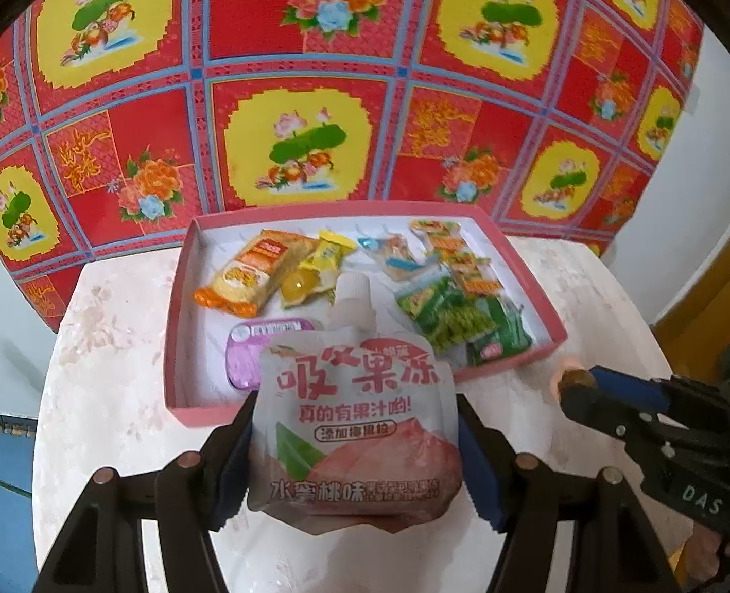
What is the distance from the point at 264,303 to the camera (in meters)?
0.22

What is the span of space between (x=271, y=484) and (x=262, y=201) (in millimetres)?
232

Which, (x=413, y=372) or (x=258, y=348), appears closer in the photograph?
(x=413, y=372)

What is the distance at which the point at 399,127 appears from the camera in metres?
0.23

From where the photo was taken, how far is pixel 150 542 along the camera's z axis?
0.10 metres

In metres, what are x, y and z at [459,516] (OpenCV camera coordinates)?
(0.057, 0.128, 0.147)

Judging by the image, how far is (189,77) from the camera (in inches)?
6.04

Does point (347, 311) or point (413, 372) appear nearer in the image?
point (413, 372)

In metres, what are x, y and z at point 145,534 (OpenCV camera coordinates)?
(-0.124, 0.133, 0.106)

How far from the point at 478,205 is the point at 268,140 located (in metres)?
0.22

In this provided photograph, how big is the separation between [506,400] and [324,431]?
166 mm

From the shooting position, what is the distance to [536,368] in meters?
0.23

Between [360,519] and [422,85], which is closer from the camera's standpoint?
[360,519]

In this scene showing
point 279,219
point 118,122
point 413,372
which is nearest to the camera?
point 413,372

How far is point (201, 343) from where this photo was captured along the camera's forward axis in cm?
19.6

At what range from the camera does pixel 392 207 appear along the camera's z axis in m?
0.29

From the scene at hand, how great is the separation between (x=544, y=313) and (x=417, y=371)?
186 millimetres

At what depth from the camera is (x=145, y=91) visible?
0.15m

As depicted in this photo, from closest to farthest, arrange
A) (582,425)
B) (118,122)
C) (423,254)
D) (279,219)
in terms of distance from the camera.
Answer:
(118,122), (582,425), (279,219), (423,254)

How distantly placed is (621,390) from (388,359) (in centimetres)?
14.4

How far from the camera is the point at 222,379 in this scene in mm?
182

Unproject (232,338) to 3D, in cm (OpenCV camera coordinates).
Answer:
(-8.3, 2.6, 18.4)

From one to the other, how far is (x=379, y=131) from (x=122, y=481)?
26.5 centimetres
